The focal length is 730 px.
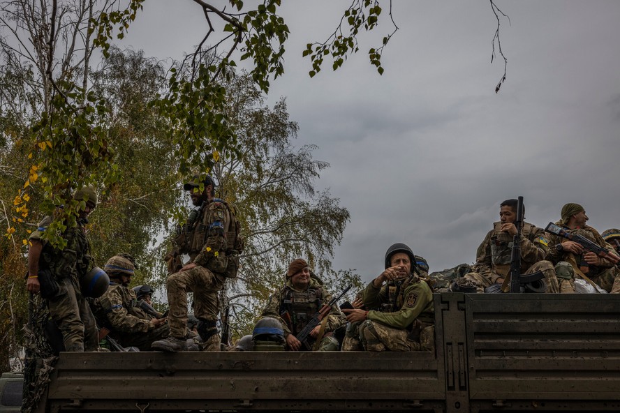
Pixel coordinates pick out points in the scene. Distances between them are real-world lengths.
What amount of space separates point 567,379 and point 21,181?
16.8 metres

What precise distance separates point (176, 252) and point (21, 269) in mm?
12363

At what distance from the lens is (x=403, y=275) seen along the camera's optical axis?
17.9 ft

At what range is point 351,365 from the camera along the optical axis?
4543 millimetres

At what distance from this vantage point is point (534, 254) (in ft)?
21.8

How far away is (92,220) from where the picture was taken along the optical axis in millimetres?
18047

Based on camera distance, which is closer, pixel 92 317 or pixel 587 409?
pixel 587 409

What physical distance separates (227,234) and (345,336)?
182 centimetres

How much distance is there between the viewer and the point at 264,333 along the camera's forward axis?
5.66 meters

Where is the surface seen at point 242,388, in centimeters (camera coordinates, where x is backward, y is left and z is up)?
(-453, 42, -114)

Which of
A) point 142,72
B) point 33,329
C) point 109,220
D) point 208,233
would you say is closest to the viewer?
point 33,329

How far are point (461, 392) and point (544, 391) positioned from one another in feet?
1.64

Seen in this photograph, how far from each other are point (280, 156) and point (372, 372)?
1815 centimetres

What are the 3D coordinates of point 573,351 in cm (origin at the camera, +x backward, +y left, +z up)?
(-454, -165, -91)

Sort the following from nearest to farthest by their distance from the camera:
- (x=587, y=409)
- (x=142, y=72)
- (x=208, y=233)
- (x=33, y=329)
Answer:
(x=587, y=409) < (x=33, y=329) < (x=208, y=233) < (x=142, y=72)

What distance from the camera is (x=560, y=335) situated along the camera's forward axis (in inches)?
180

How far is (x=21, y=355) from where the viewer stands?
22422mm

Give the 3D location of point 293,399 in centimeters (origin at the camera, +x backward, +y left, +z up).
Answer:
(-450, 10, -120)

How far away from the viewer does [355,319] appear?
17.0 feet

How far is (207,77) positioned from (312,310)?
7.74 feet

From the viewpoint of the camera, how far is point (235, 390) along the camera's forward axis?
14.9 ft

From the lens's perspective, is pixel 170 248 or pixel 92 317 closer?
pixel 92 317

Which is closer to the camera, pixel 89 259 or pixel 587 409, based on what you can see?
pixel 587 409
